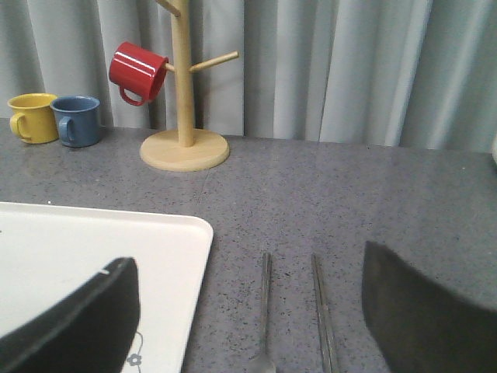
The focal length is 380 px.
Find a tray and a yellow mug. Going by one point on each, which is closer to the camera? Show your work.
Tray: at (54, 246), depth ≈ 42.9 cm
Yellow mug: at (33, 124), depth ≈ 63.8 cm
Comparison: 42.9 < 63.8
Closer to the camera: tray
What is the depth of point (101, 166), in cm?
59.7
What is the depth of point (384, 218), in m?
0.51
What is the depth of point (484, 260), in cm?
44.3
